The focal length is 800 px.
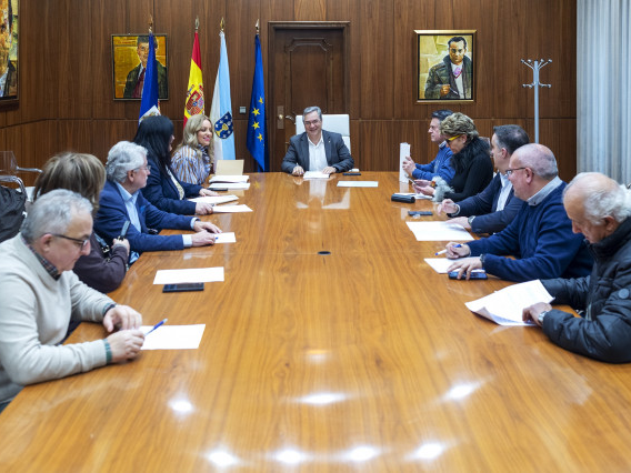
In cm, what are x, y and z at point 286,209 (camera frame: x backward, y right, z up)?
(-547, -20, 19)

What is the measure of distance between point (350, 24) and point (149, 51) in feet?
8.39

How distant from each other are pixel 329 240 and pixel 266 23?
642 cm

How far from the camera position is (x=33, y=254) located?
2.43 m

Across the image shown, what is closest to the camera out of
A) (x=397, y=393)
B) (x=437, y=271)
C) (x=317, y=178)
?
(x=397, y=393)

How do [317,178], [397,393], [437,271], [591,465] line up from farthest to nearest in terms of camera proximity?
1. [317,178]
2. [437,271]
3. [397,393]
4. [591,465]

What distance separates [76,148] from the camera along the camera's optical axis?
10.3m

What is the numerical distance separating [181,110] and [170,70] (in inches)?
20.4

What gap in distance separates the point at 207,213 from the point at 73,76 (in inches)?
226

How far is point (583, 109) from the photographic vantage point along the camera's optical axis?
9919 millimetres

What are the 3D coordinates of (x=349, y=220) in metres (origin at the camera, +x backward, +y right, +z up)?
(-4.98, 0.21, 0.10)

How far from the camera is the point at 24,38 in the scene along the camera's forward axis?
9.34 m

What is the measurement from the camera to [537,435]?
6.28 feet

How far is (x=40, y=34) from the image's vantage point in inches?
386

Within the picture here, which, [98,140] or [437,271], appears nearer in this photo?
[437,271]

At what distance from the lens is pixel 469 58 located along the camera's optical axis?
10177 millimetres

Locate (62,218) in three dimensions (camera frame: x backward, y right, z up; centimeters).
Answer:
(-243, -77, 6)

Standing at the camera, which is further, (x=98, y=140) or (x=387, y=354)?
(x=98, y=140)

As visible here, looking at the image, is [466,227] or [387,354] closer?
[387,354]

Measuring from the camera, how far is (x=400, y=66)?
10244 mm

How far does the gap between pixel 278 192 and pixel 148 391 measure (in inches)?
165

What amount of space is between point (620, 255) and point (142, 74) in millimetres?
8461

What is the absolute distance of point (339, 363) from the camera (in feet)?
7.96
